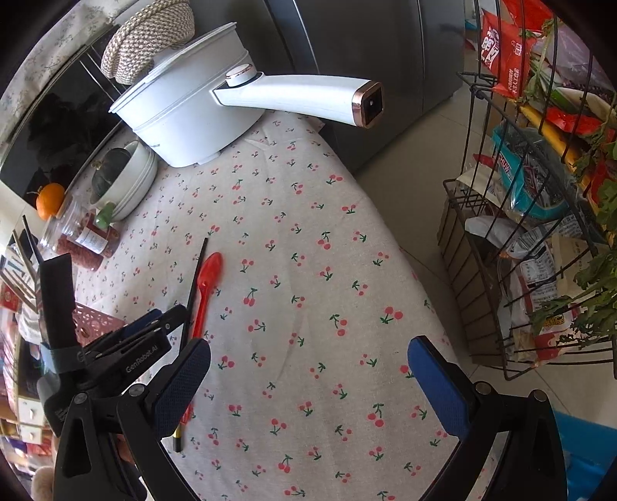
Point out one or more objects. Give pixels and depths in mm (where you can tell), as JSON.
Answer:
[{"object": "tiled floor", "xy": [417, 162], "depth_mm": 568}, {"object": "black wire rack", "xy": [513, 246]}, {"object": "grey refrigerator-like cabinet", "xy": [366, 46]}]

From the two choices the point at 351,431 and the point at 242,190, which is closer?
the point at 351,431

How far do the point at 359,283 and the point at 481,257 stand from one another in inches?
8.22

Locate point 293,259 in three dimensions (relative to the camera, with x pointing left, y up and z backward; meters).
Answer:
(0.015, 0.011, -0.216)

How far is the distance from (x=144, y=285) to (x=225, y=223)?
14.7 cm

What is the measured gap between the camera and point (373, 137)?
0.527 meters

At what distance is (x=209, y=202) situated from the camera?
0.281 m

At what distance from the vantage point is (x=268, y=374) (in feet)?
0.596

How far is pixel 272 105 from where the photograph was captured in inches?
7.50

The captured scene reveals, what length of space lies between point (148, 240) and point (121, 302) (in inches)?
4.08

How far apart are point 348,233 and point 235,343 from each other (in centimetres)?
14.2

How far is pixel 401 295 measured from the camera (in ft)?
0.574

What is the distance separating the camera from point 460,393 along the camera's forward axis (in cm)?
6.2

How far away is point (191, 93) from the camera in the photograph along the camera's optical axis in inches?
8.05

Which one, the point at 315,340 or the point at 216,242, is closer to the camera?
the point at 315,340

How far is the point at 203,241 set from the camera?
259 mm

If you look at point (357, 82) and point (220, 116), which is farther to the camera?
point (220, 116)

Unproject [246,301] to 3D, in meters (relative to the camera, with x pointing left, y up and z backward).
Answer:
(0.059, -0.028, -0.214)
